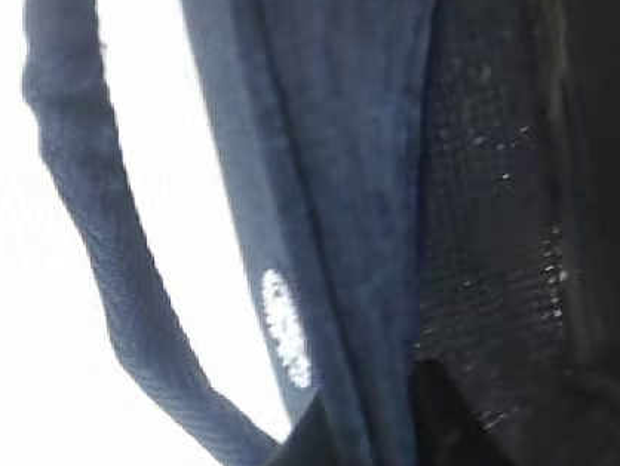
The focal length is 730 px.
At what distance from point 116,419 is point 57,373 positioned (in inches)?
1.07

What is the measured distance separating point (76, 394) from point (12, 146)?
0.300 feet

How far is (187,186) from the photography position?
26.8 centimetres

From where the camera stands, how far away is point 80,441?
11.02 inches

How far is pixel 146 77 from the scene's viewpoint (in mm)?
262

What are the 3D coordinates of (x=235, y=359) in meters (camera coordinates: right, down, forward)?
(-0.028, 0.048, 0.280)

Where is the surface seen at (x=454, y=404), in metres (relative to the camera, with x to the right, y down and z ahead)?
(0.020, 0.024, 0.101)

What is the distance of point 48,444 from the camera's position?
0.917ft

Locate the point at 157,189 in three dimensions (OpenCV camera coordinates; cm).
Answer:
(-5.4, -1.6, 26.8)

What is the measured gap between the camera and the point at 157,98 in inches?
10.35

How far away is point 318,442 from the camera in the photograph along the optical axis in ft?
0.297

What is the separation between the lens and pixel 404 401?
0.335ft

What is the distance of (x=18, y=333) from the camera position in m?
0.273

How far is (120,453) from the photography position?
0.924 feet

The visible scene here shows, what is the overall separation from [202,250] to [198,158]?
3.4cm
